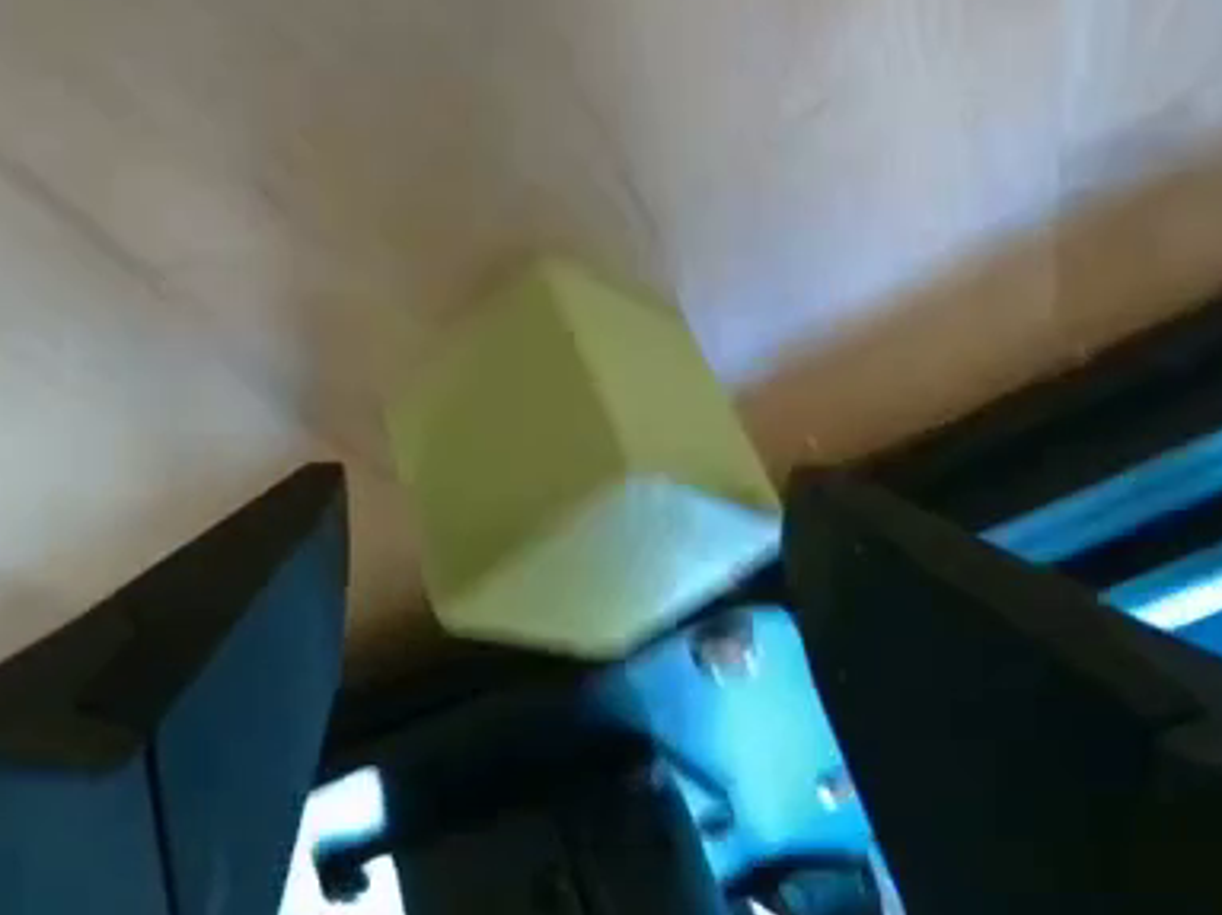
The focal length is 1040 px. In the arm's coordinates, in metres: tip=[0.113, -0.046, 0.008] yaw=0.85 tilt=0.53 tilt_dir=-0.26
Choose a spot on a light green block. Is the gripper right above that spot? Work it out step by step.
Light green block: pixel (575, 454)
Spot straight below the gripper: (567, 521)
Gap right in the picture ≈ 0.000 m
Gap up in the picture ≈ 0.011 m
Picture right, in the arm's axes = (cos(yaw), sin(yaw)) = (cos(0.85), sin(0.85)) = (0.660, 0.751)
Picture up, in the arm's axes = (-sin(yaw), cos(yaw)) = (-0.751, 0.660)
Move = gap right * picture right + gap up * picture up = 0.000 * (0.660, 0.751) + 0.011 * (-0.751, 0.660) = (-0.008, 0.007) m
New position = tip + move = (0.113, -0.046) + (-0.008, 0.007) = (0.105, -0.039) m
Distance to move = sqrt((-0.008)^2 + 0.007^2) = 0.011 m
Lined up (within 0.02 m)? 0.011 < 0.02, so yes
